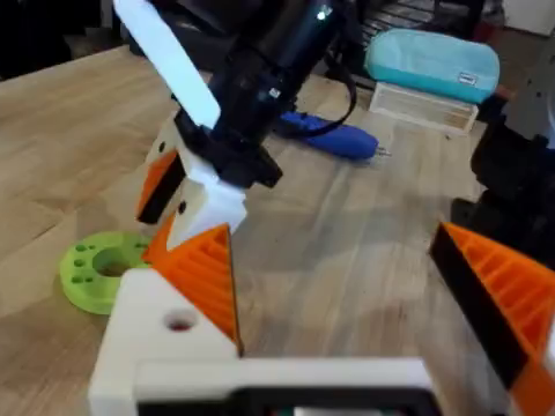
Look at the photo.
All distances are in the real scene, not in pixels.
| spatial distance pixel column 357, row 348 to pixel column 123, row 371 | 28.6 cm |
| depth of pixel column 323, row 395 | 10.1 cm |
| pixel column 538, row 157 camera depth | 40.6 cm |
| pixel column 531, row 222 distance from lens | 43.4 cm |
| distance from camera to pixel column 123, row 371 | 10.7 cm |
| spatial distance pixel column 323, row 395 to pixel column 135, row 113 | 61.8 cm |
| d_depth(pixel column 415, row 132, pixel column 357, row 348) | 44.7 cm |
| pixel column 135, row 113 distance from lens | 64.1 cm |
